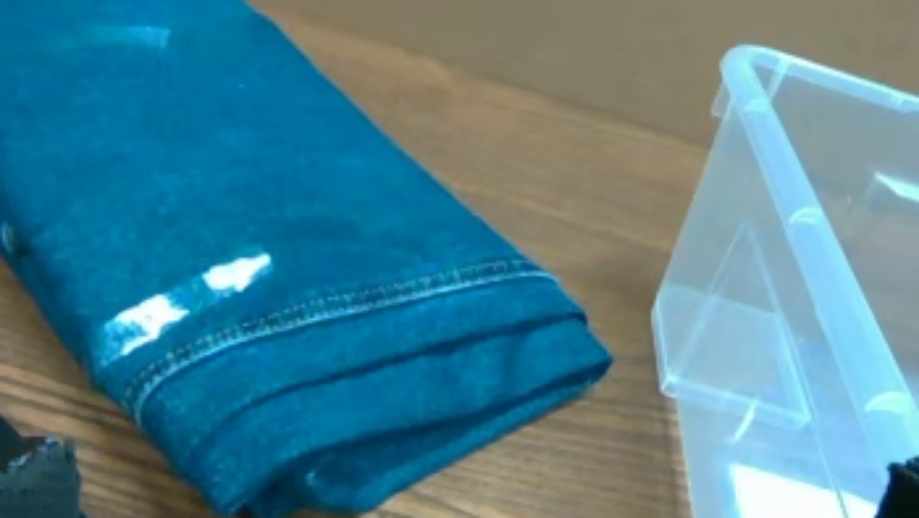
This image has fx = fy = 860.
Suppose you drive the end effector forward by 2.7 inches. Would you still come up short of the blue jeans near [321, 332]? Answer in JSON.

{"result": true}

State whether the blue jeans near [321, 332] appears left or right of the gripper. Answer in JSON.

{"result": "left"}

